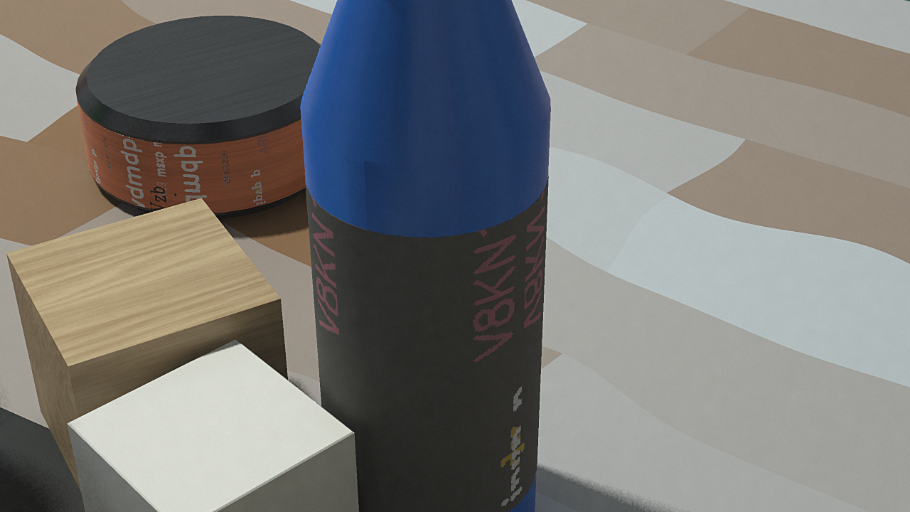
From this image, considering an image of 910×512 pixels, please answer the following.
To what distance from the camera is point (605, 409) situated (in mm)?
381

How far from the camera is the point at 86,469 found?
1.025ft

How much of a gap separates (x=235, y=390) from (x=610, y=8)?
319 millimetres

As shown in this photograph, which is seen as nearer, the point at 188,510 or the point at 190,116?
the point at 188,510

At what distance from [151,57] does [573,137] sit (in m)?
0.146

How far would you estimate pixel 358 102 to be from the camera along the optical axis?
0.882ft

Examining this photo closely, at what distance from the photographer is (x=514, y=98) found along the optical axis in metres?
0.273

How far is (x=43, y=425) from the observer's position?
376mm

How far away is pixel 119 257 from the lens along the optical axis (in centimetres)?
35.0

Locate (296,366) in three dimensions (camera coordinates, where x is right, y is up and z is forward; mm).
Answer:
(-44, -30, 396)

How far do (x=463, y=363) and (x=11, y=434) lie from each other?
0.465 feet

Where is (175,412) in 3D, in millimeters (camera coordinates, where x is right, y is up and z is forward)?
(-61, -34, 313)

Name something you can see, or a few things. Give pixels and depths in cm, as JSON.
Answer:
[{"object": "can", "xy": [199, 114], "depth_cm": 44.2}]

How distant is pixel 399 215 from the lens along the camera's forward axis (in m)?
0.275

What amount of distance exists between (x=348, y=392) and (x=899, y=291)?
194 mm

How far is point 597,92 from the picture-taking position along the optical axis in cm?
52.7

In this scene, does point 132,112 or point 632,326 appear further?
point 132,112

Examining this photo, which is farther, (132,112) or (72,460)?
(132,112)
